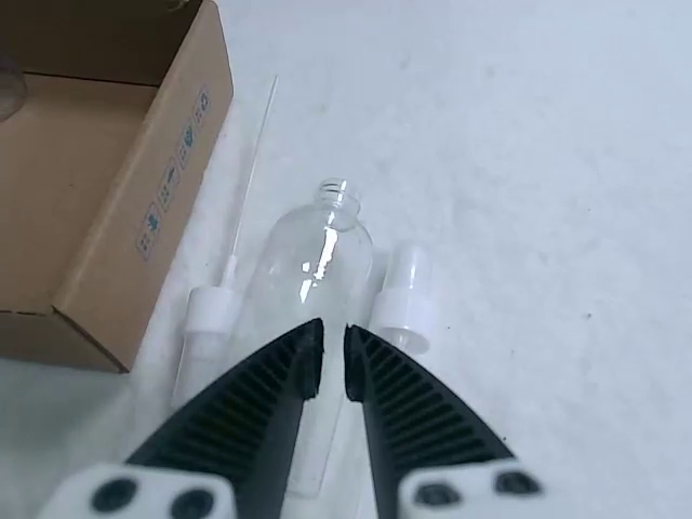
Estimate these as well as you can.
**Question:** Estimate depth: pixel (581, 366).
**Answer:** 19.8 cm

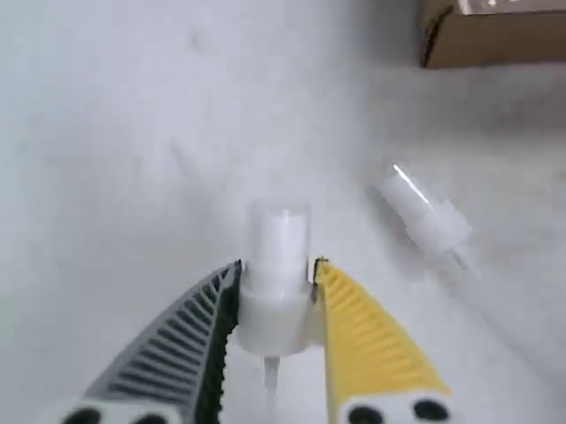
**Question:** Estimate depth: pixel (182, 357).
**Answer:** 9.0 cm

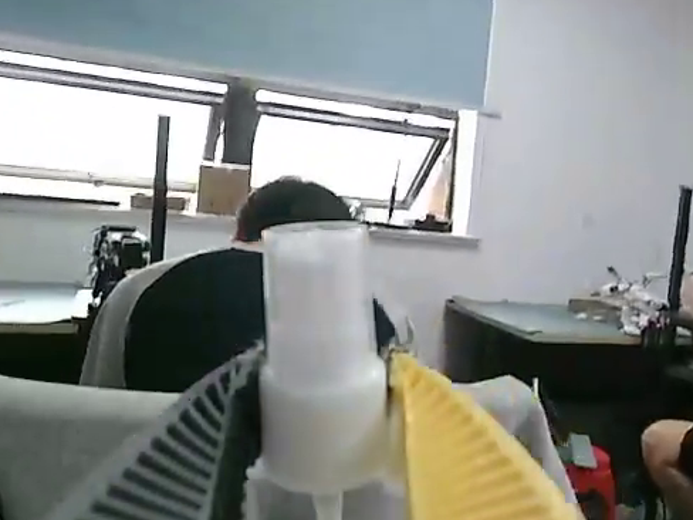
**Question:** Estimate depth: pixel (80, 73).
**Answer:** 178.0 cm

